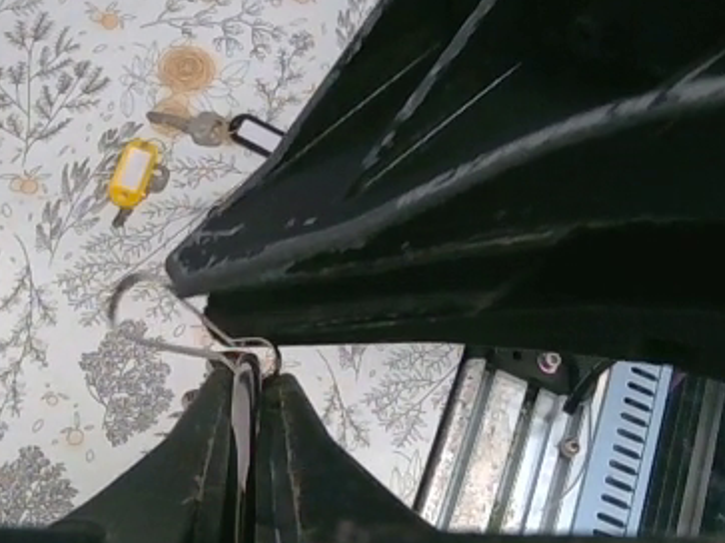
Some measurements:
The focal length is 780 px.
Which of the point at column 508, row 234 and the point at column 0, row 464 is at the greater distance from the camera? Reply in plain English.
The point at column 0, row 464 sits farther back.
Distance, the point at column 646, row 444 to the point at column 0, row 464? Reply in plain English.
About 392 millimeters.
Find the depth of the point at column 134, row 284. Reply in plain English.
About 467 millimeters from the camera.
